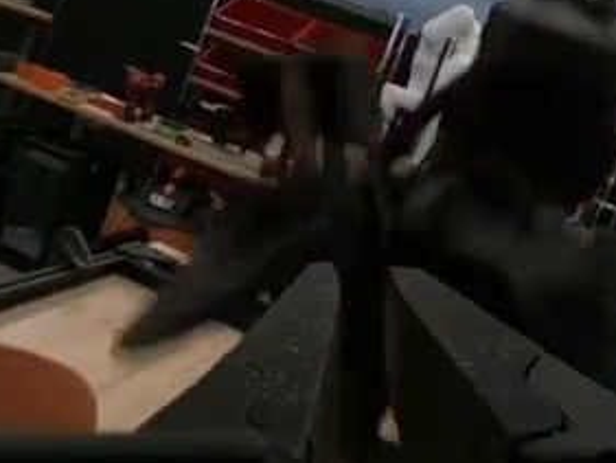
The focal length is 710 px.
the spot at pixel [38, 284] range from camera (centimeters):
69.2
estimated depth of the spot at pixel [62, 34] (centimeters):
400.8
range to the spot at pixel [202, 187] (centimeters):
306.9
the spot at pixel [255, 400]-the spot at pixel [413, 233] closer to camera:
spot at pixel [255, 400]
depth of the spot at pixel [426, 220] (centimeters):
24.1
camera depth of the spot at pixel [540, 20] (centimeters):
25.5
